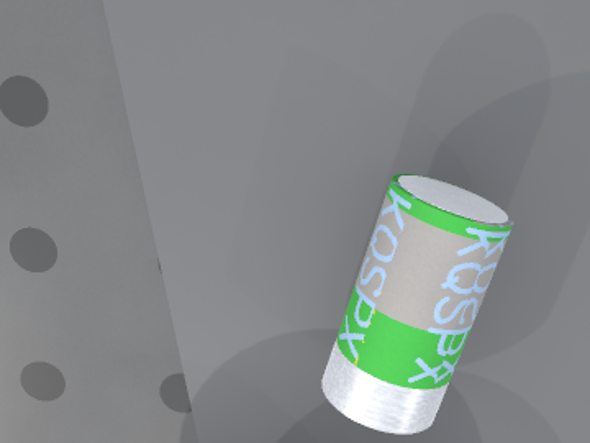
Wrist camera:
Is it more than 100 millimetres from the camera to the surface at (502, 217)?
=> Yes
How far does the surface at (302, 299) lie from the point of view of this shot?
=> 224 millimetres
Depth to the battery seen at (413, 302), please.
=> 184 millimetres
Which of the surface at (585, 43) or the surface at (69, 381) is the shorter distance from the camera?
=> The surface at (585, 43)
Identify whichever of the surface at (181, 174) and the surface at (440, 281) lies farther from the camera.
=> The surface at (181, 174)
